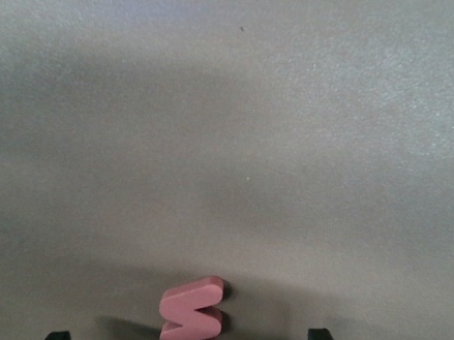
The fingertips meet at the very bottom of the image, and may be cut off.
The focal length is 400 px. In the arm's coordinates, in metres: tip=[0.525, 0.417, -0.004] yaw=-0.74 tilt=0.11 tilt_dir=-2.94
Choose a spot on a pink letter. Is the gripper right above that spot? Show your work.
Pink letter: at (192, 320)
Where the gripper would land: (190, 335)
Error right in the image ≈ 0.002 m
Error up in the image ≈ 0.011 m
Image right, in the arm's axes = (cos(yaw), sin(yaw)) = (cos(-0.74), sin(-0.74)) = (0.738, -0.674)
Image up, in the arm's axes = (-sin(yaw), cos(yaw)) = (0.674, 0.738)
Move = error right × image right + error up × image up = 0.002 × (0.738, -0.674) + 0.011 × (0.674, 0.738) = (0.009, 0.007) m
New position = tip + move = (0.525, 0.417) + (0.009, 0.007) = (0.534, 0.424) m
Distance to move = √(0.009² + 0.007²) = 0.011 m
Lined up (within 0.02 m)? 0.011 < 0.02, so yes
